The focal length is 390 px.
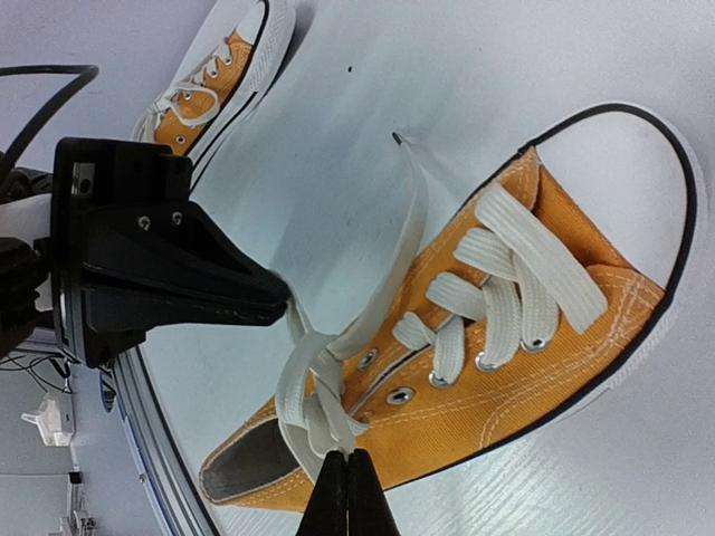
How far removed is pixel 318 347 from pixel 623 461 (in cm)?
12.6

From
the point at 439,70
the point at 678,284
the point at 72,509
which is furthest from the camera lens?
the point at 72,509

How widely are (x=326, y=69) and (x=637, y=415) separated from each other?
0.286 meters

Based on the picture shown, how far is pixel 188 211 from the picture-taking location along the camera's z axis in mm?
162

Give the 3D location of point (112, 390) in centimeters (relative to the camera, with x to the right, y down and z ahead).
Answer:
(-33.4, 17.2, 45.4)

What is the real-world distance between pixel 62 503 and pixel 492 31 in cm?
207.7

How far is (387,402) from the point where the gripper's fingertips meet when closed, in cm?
3.6

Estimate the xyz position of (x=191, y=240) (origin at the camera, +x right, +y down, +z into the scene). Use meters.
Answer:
(-0.072, -0.013, 0.165)

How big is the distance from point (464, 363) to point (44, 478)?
1987 mm

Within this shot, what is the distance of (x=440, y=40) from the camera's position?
19.9 cm

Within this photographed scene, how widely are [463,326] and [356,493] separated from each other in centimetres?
6.3

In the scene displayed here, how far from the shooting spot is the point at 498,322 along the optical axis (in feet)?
0.353

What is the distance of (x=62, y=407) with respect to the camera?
64.7 cm

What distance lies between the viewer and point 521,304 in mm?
108

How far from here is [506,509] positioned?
13.6 centimetres

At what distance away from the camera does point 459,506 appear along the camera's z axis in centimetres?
15.0

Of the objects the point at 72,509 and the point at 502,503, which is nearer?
the point at 502,503

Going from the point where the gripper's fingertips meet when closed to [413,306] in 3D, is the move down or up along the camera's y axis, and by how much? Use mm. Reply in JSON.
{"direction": "up", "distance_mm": 38}

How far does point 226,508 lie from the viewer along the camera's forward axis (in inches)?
10.47

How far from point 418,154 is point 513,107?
57 millimetres

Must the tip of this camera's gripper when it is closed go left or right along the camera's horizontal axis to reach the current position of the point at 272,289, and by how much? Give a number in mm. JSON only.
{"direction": "left", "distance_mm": 30}

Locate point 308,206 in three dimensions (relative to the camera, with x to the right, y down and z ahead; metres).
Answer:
(-0.026, -0.041, 0.249)

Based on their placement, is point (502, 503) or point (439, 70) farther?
point (439, 70)

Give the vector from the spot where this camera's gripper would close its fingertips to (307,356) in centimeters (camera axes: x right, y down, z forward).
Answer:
(-1.5, -2.4, 2.0)

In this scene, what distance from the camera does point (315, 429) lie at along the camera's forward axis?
0.348 feet

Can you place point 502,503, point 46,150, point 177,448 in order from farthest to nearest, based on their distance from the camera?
point 46,150, point 177,448, point 502,503
